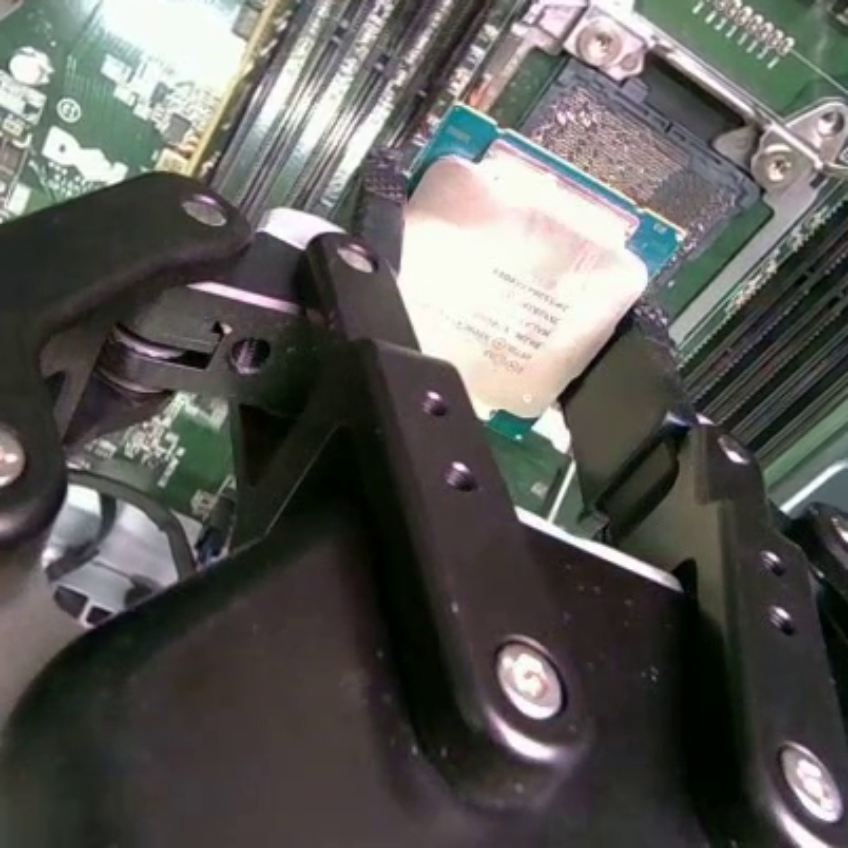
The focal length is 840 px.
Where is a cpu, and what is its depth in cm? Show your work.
Location: (526, 283)
Opposite edges: (406, 207), (606, 340)
Size in pixels = √((606 − 406)² + (340 − 207)²) = 240 px
Physical size ≈ 4.3 cm
Depth = focal length × physical size ÷ size in pixels = 840 × 4.3 ÷ 240 = 15.1 cm
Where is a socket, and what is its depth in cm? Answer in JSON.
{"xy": [646, 133], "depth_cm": 17.5}
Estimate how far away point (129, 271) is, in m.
0.088
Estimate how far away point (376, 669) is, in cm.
6.4
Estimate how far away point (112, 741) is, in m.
0.051
